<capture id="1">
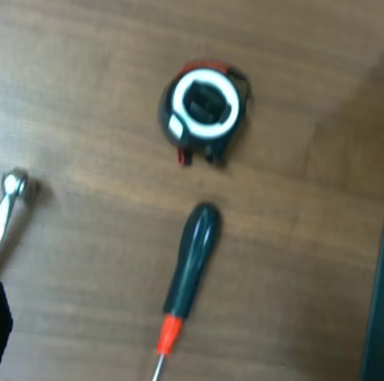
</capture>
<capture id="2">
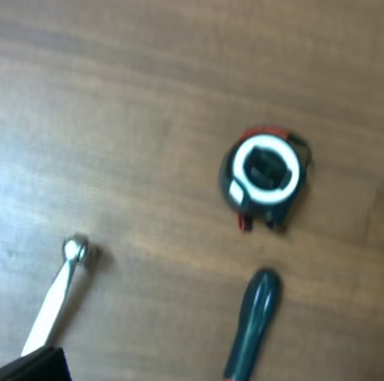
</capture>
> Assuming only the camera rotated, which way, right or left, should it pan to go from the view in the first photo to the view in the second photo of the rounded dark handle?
left
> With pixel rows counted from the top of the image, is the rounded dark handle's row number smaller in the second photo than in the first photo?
no
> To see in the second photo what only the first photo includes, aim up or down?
down
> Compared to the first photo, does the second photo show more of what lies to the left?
yes
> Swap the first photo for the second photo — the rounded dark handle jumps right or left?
right
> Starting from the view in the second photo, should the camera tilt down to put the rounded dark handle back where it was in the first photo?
yes
